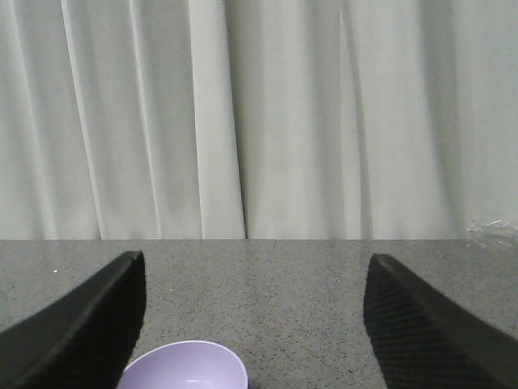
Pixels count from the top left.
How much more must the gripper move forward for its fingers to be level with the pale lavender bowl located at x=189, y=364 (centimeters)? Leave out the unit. 24.2
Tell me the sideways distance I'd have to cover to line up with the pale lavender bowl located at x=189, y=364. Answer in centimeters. left 7.3
